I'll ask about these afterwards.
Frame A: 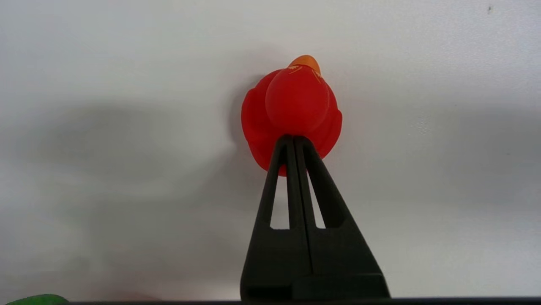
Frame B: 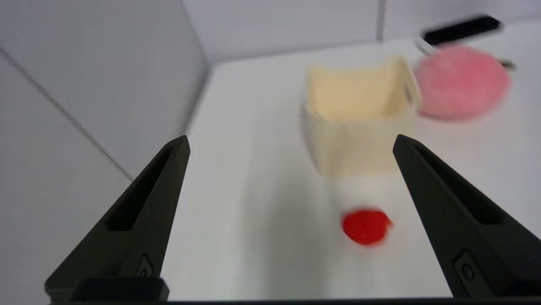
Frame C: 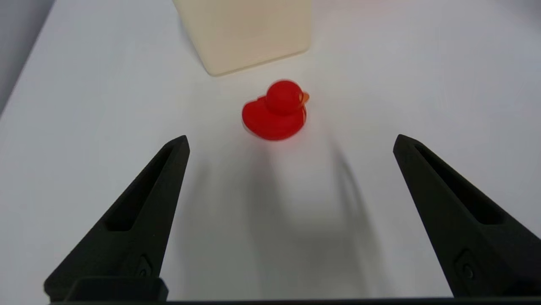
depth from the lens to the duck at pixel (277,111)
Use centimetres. 21.0 cm
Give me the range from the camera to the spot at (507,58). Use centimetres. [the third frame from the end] 13.4 cm
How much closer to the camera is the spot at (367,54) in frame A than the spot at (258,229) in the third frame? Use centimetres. 5.3 cm
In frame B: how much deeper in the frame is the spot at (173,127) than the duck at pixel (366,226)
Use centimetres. 20.6 cm
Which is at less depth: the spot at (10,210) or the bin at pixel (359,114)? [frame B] the spot at (10,210)
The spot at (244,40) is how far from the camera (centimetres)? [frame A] 14.0 cm
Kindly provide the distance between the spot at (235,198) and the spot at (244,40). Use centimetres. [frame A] 8.3 cm
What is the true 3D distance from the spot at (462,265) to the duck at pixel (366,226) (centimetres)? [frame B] 23.6 cm
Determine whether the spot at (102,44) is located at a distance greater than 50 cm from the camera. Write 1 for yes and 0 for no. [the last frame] 0
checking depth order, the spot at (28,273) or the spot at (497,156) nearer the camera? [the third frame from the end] the spot at (497,156)
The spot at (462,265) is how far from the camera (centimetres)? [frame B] 7.8 cm
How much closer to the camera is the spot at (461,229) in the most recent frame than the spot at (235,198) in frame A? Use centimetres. 7.1 cm
